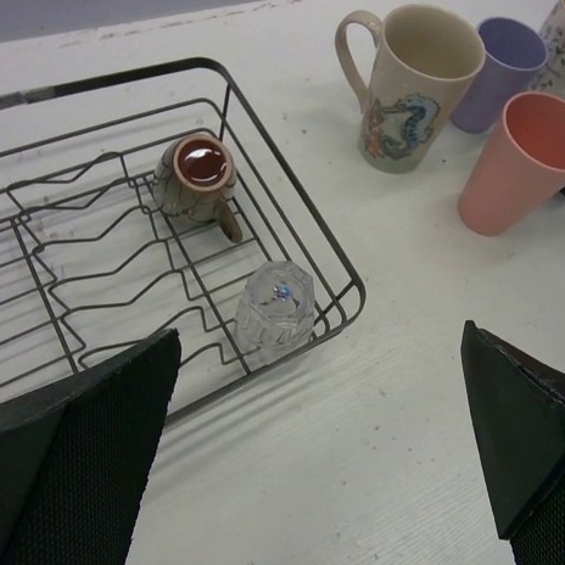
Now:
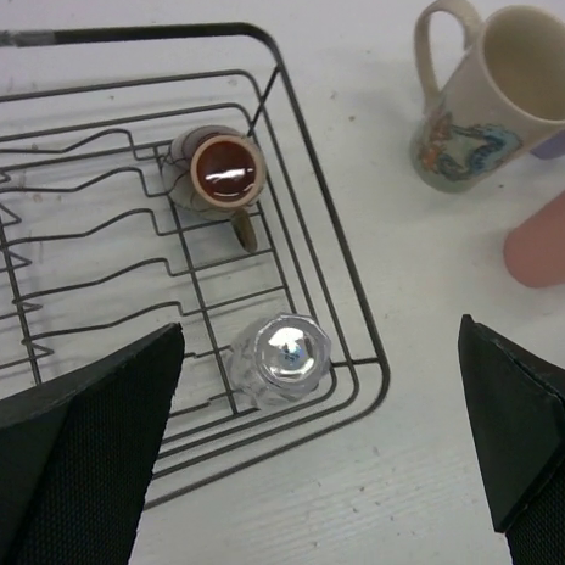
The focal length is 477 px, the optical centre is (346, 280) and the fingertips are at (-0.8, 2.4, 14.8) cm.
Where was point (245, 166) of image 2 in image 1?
[215, 150]
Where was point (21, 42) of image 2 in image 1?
[30, 99]
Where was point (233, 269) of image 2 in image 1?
[226, 264]
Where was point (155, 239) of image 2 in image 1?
[156, 244]
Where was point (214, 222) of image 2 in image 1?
[203, 224]
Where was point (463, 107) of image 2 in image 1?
[384, 89]
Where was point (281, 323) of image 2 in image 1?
[269, 269]
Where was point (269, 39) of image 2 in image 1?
[219, 66]
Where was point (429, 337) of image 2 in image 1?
[409, 291]
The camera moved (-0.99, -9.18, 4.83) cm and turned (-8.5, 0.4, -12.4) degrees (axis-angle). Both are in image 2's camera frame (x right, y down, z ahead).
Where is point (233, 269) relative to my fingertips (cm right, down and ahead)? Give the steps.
Same point in image 1: (226, 264)
Lens distortion: small
With the camera's turn undone = (226, 264) rotated by (8.5, -0.4, 12.4) degrees = (234, 166)
Disparity in y = 166 − 269 = -103 px
Pixels from centre = 166 − 280 = -114 px
Depth = (focal length × move down − pixels from centre × move ahead) ÷ disparity = (477 × (-9.18) − (-114) × 4.83) ÷ (-103) = (-4378.86 − (-550.62)) ÷ (-103) = -3828.24 ÷ (-103) = 37.2 cm
Right of the camera = (x − centre x) × depth ÷ focal length = (233 − 346) × 37.2 ÷ 477 = -8.8 cm
Down from the camera = (y − centre y) × depth ÷ focal length = (269 − 280) × 37.2 ÷ 477 = -0.9 cm
Offset = (right, down, depth) − fingertips = (-8.8, -0.9, 37.2) − (-0.8, 2.4, 14.8) = (-8.0, -3.3, 22.4) cm
Between the fingers? no
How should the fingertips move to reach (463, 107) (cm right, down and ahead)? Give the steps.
Same point in image 1: (384, 89)
Lens distortion: small
With the camera's turn undone = (384, 89) rotated by (8.5, -0.4, 12.4) degrees = (434, 15)
Disparity in y = 15 − 107 = -92 px
Pixels from centre = 15 − 280 = -265 px
Depth = (focal length × move down − pixels from centre × move ahead) ÷ disparity = (477 × (-9.18) − (-265) × 4.83) ÷ (-92) = (-4378.86 − (-1279.95)) ÷ (-92) = -3098.91 ÷ (-92) = 33.7 cm
Right of the camera = (x − centre x) × depth ÷ focal length = (463 − 346) × 33.7 ÷ 477 = 8.3 cm
Down from the camera = (y − centre y) × depth ÷ focal length = (107 − 280) × 33.7 ÷ 477 = -12.2 cm
Offset = (right, down, depth) − fingertips = (8.3, -12.2, 33.7) − (-0.8, 2.4, 14.8) = (9.1, -14.6, 18.9) cm
Between the fingers? no
